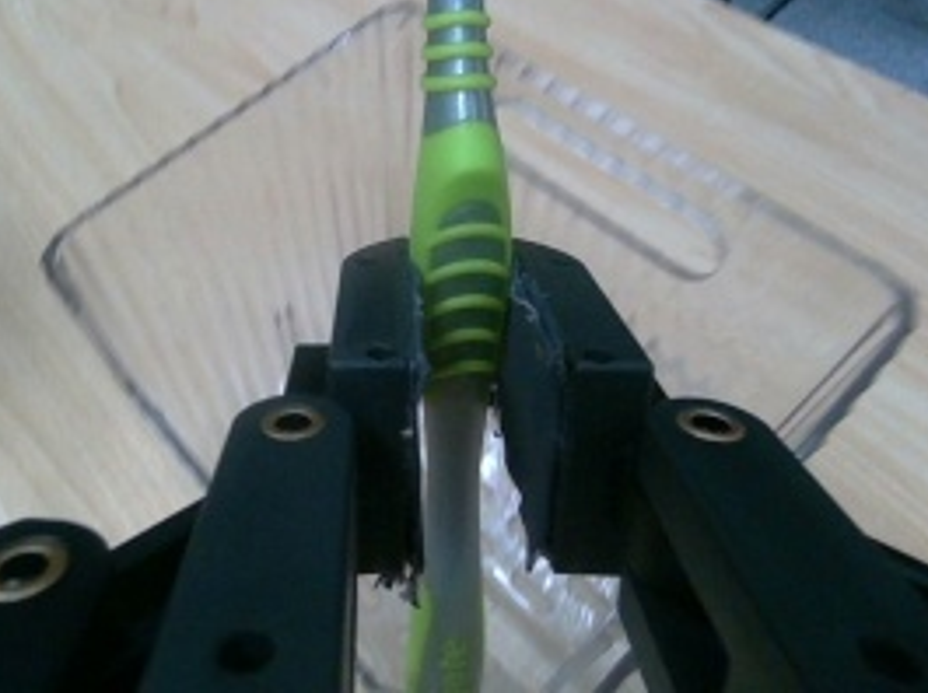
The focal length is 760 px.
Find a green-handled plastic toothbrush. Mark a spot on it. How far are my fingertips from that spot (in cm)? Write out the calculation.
Where the fingertips would meet: at (440, 316), depth ≈ 11.2 cm
Green-handled plastic toothbrush: at (460, 201), depth ≈ 9.3 cm
Ahead = object depth − fingertip depth = 9.3 − 11.2 = -1.9 cm
Right of the fingertips ≈ 0.1 cm
Down from the fingertips ≈ -1.5 cm
Distance = √(ahead² + right² + down²) = √((-1.9)² + 0.1² + (-1.5)²) = 2.4 cm
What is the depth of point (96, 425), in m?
0.23
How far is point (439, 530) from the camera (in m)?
0.10
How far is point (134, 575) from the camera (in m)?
0.06
